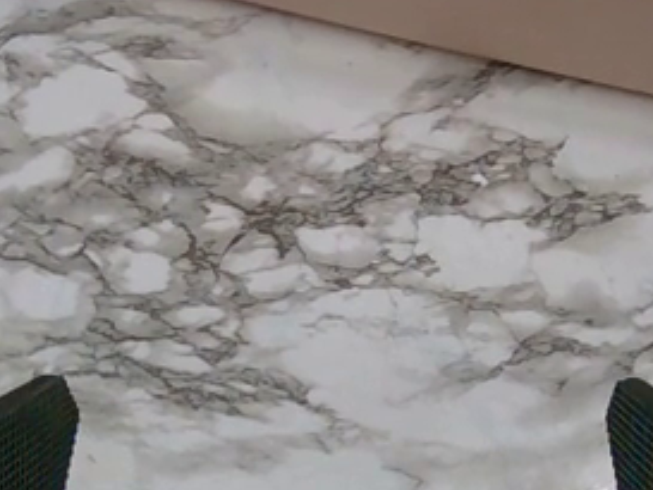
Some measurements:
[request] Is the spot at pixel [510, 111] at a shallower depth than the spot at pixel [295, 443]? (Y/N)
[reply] N
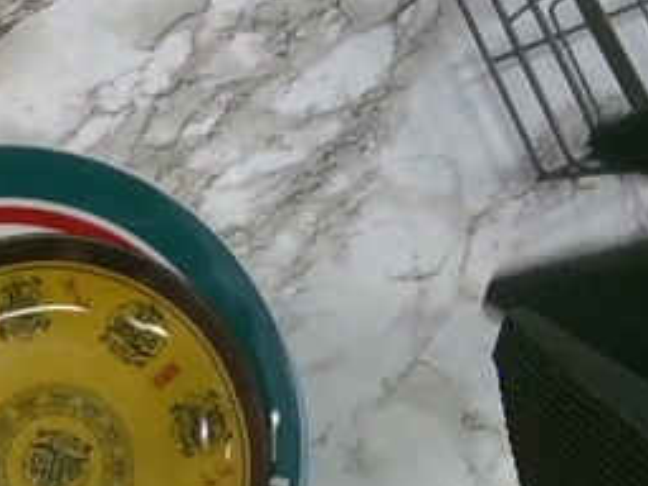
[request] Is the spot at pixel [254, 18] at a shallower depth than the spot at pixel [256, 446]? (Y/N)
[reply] N
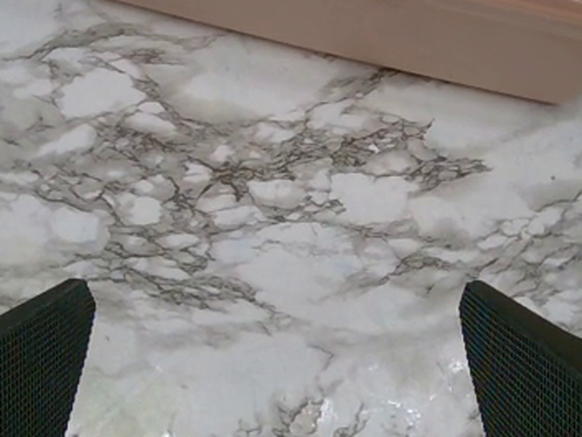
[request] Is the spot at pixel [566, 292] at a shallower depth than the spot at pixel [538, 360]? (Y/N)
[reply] N
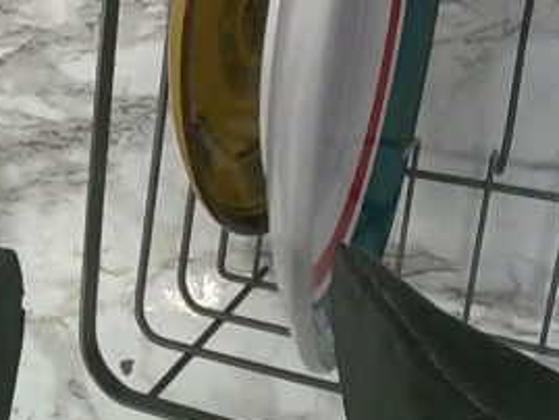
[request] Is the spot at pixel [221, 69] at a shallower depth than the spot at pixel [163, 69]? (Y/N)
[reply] Y
